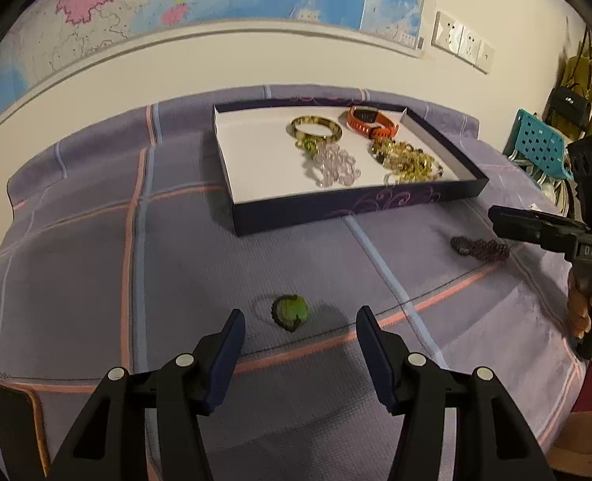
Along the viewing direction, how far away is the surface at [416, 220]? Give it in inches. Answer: About 7.8 in
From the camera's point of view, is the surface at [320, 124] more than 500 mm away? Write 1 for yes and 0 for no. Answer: 0
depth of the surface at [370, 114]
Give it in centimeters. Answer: About 30.4 cm
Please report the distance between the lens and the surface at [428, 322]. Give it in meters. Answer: About 0.134 m
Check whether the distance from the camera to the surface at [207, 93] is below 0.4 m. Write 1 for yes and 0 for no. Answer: 1
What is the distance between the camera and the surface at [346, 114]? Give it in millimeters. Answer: About 310 mm
